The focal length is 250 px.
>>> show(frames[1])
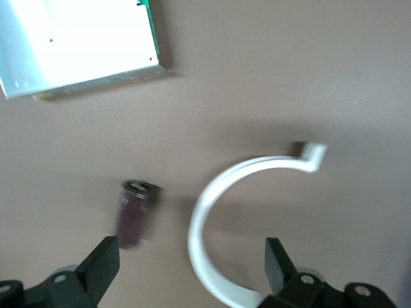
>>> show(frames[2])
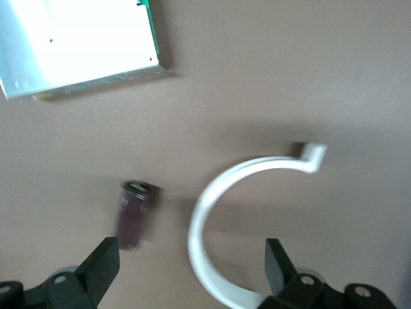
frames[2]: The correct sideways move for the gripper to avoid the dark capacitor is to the right.
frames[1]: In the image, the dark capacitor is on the left.
